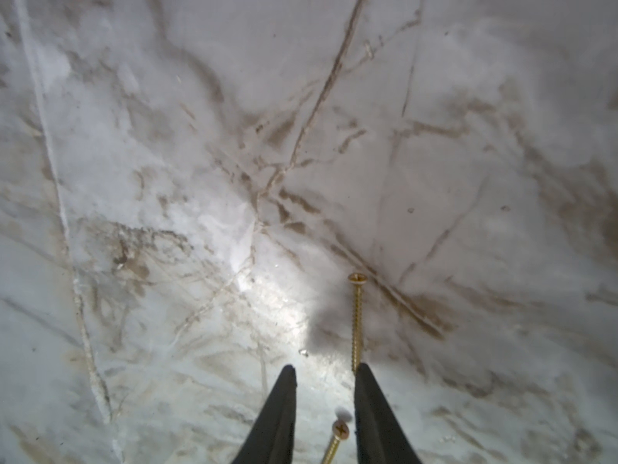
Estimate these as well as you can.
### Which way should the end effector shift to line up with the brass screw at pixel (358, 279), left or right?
right

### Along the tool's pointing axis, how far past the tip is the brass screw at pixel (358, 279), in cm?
1.8 centimeters

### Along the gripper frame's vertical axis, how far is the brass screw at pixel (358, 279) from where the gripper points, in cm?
up: 2.8 centimeters

